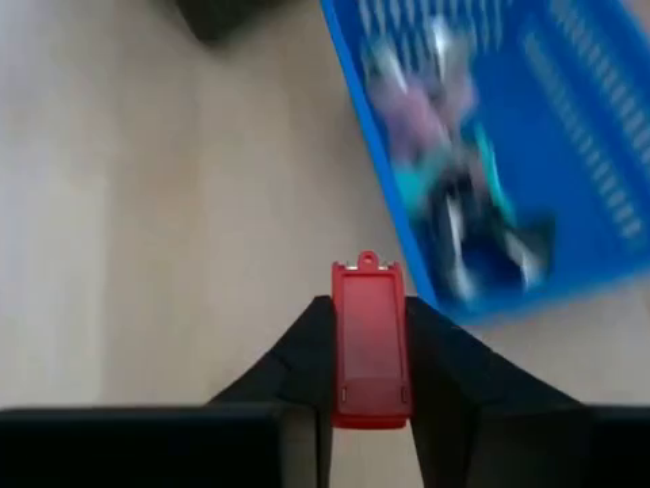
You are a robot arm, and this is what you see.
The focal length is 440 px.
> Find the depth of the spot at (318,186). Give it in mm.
It's 202 mm away.
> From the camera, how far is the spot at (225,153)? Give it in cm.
21.1 cm from the camera.
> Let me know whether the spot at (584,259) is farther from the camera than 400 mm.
Nope
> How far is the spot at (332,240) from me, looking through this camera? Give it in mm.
Its depth is about 193 mm.
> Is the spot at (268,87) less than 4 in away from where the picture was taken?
Nope
